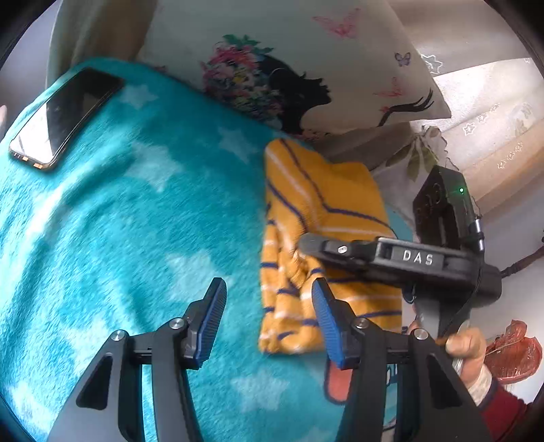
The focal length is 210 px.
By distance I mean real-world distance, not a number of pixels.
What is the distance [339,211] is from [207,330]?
7.50 inches

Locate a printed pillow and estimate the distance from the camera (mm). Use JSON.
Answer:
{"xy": [306, 68], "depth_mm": 165}

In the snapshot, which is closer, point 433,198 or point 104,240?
point 104,240

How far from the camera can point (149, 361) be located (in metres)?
0.06

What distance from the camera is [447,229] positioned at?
11.5cm

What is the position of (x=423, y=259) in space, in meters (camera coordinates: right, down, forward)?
(0.092, 0.019, 0.099)

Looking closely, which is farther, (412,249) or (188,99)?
(188,99)

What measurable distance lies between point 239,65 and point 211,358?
282 millimetres

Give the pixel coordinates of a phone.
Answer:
[65,116]

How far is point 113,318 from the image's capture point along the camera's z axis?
0.11 m

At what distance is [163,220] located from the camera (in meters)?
0.16

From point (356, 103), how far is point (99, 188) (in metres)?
0.28

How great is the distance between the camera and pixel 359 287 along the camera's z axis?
7.54 inches

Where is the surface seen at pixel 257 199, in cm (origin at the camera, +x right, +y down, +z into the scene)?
(-1.3, -3.0, 22.6)

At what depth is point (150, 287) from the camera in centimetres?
13.2

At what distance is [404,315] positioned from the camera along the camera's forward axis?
1.133ft

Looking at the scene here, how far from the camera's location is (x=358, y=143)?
14.85 inches

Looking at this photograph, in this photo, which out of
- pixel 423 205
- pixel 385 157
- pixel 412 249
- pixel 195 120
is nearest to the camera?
pixel 412 249

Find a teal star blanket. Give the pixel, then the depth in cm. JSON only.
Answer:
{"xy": [136, 238], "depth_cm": 13.8}

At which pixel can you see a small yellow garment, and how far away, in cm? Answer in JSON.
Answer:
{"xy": [326, 211], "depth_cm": 21.6}

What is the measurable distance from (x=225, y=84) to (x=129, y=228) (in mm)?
198
